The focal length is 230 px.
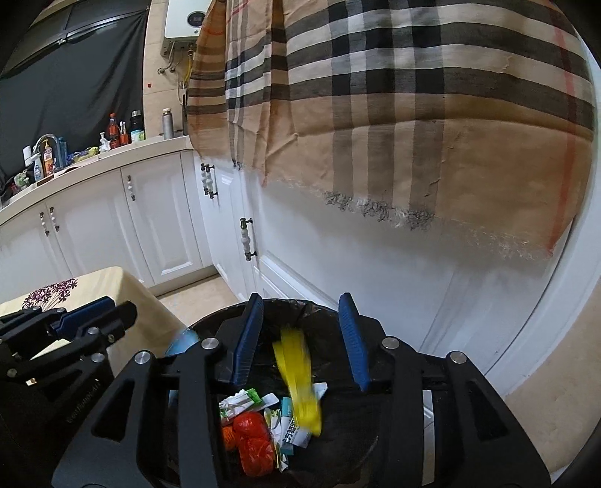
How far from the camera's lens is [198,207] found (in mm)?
1036

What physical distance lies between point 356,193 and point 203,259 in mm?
1133

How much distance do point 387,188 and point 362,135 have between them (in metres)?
0.05

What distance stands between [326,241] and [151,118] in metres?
1.48

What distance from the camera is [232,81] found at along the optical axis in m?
0.32

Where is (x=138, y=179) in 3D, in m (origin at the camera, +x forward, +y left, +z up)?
(0.799, 0.714, 0.272)

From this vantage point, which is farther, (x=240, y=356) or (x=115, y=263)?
(x=115, y=263)

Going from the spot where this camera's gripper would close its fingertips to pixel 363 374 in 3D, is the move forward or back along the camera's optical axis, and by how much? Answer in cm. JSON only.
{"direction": "back", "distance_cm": 6.2}

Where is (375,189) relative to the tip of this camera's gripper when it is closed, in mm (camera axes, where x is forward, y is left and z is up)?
(58, -62, 81)

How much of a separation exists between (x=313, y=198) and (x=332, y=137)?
14.2cm

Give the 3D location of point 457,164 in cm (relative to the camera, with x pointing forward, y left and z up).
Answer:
(12.8, -10.8, 5.4)

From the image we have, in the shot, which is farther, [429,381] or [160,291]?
[160,291]

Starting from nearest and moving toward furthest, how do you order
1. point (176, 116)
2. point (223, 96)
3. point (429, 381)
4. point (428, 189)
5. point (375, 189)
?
point (429, 381), point (428, 189), point (375, 189), point (223, 96), point (176, 116)

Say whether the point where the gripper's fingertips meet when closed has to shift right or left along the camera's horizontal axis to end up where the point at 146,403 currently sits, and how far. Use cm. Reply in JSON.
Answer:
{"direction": "left", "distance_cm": 4.7}

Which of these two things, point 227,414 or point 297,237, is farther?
point 297,237

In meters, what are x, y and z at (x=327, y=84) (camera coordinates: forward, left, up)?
(0.175, -0.023, 0.144)

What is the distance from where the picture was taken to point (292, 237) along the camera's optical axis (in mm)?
422

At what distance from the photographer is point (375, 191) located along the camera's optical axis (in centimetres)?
18.8

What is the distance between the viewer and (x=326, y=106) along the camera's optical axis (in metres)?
0.19

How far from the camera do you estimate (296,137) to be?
0.24m

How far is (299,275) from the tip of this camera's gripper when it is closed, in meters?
0.32

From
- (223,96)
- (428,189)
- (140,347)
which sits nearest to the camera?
(428,189)

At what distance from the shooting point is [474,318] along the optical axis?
0.591 feet

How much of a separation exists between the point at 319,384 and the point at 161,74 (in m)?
1.73

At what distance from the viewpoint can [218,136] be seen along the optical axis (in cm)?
41.7

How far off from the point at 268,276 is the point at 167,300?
83.6 centimetres

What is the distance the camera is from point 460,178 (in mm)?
131
